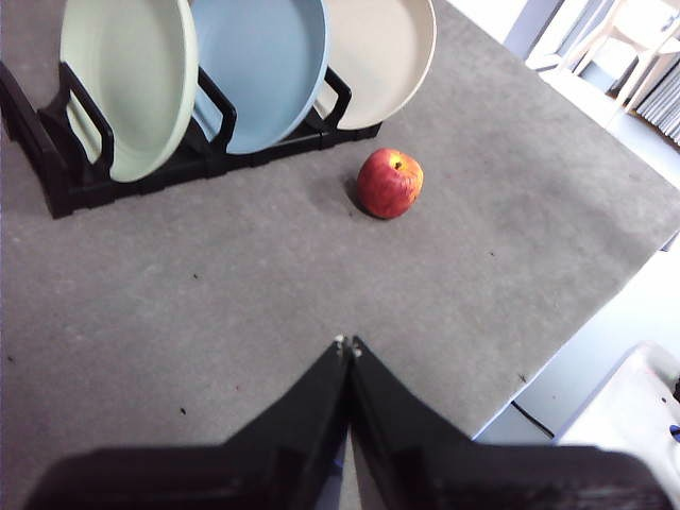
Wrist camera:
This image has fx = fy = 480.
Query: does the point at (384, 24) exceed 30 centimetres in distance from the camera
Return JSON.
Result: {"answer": true}
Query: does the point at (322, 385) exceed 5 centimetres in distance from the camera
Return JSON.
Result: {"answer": true}
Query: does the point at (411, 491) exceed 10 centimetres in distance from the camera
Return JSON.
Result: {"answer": false}
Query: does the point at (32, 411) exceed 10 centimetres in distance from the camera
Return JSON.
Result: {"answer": true}
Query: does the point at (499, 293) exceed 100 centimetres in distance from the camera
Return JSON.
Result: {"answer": false}
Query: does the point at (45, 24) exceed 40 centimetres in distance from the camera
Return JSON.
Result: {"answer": true}
